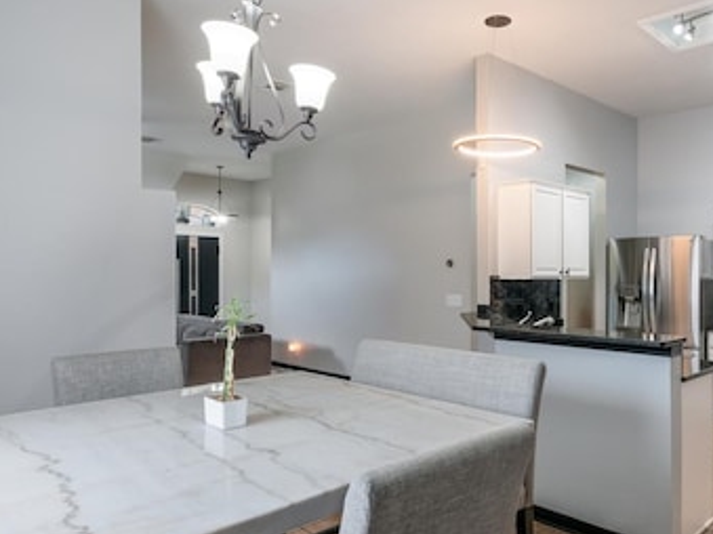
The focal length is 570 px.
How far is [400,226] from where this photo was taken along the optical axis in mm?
6039

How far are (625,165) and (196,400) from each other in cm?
494

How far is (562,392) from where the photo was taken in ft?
9.11

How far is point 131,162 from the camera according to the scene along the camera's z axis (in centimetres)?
327

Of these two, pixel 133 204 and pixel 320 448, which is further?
pixel 133 204

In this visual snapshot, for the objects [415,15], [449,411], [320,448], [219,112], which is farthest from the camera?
[415,15]

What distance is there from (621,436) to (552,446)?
42 cm

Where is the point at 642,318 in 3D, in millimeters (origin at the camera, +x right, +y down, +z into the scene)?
(2602, 469, 4768)

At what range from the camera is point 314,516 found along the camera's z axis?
1240 millimetres

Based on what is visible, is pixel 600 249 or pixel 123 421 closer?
pixel 123 421

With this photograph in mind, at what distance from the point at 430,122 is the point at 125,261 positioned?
3.48m

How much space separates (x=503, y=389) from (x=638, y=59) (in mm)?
3333

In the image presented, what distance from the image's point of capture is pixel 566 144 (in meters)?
4.79

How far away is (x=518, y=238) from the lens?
4050 mm

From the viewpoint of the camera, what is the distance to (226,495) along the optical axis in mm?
1260

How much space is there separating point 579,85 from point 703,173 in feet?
5.44

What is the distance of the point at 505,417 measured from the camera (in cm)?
178

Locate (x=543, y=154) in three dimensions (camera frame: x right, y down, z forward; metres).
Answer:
(1.58, -0.94, 4.55)

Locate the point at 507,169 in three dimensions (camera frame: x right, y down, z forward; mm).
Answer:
(1192, -754, 4262)

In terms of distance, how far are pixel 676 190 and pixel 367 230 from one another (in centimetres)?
333

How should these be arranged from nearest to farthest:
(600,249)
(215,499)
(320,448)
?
(215,499) → (320,448) → (600,249)

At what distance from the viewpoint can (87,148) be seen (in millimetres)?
3173

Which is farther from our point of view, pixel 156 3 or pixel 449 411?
pixel 156 3
